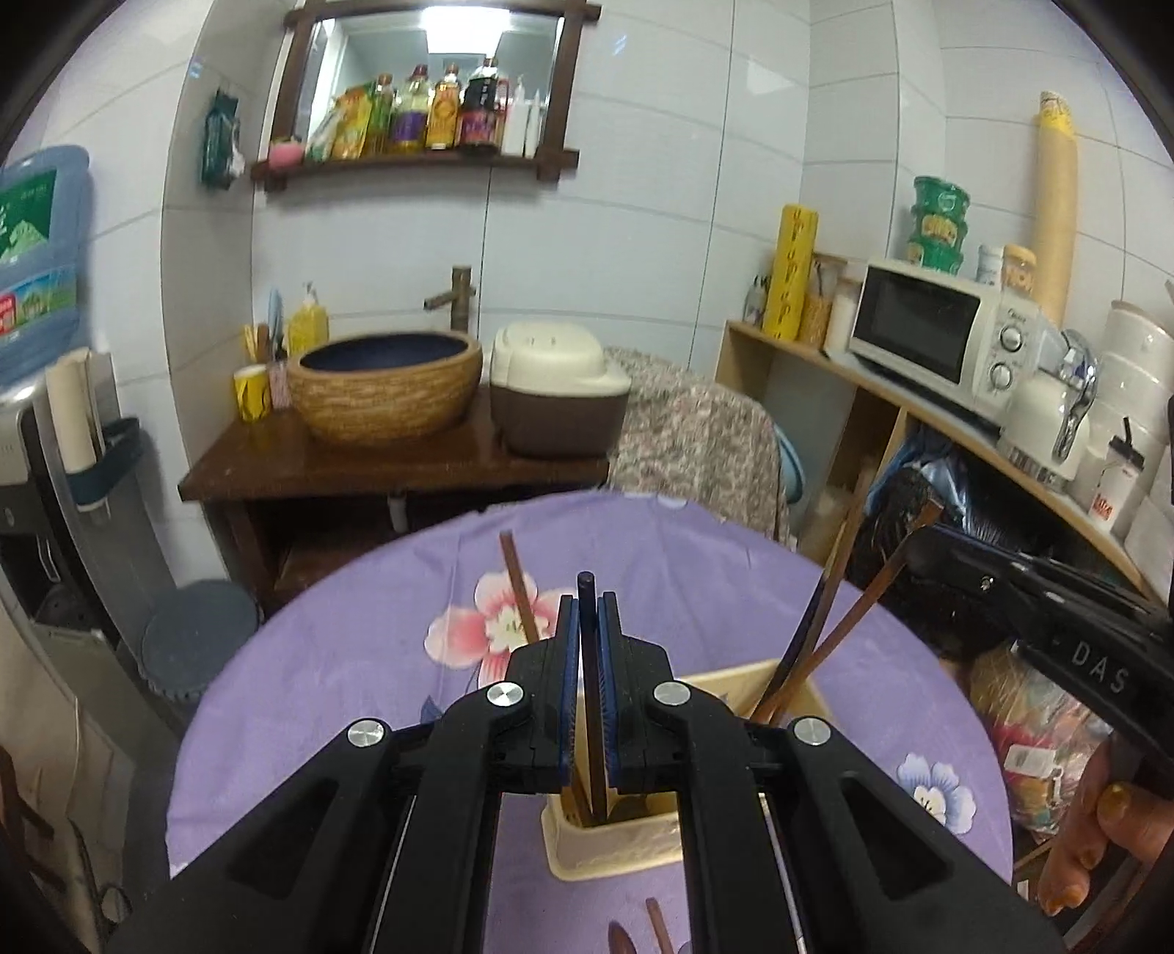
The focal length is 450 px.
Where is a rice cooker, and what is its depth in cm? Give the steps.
Location: (555, 396)
Endpoints: (491, 390), (629, 390)
Size in the image = 629 - 491 = 138 px
Actual size ≈ 21.6 cm
Depth = focal length × actual size / size in the image = 450 × 21.6 / 138 = 70.4 cm
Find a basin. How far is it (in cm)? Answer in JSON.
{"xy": [386, 396], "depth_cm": 63.3}
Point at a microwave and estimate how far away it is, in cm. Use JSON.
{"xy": [940, 323], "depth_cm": 63.1}
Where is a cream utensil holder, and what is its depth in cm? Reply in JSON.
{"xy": [624, 845], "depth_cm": 16.4}
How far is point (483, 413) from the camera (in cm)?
86.6
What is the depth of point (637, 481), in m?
0.789
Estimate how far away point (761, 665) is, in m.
0.216
